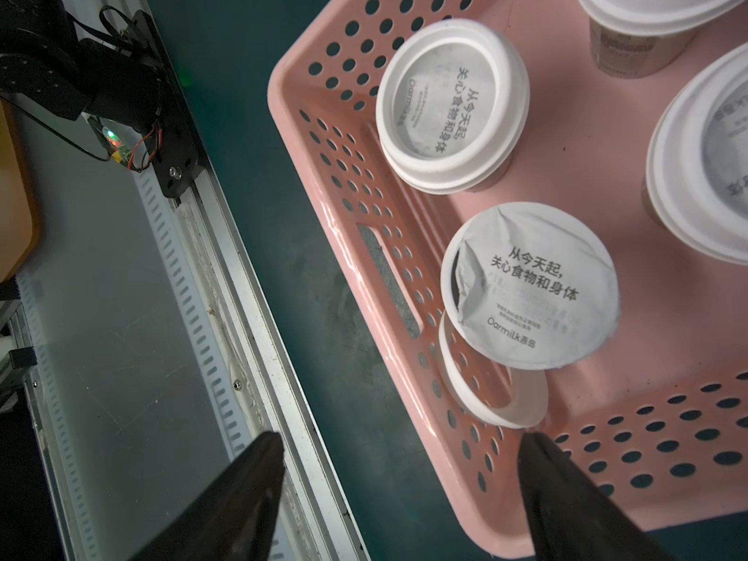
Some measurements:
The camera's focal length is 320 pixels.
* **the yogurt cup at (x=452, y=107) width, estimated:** 7.2 cm
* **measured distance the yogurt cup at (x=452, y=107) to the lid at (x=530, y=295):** 9.0 cm
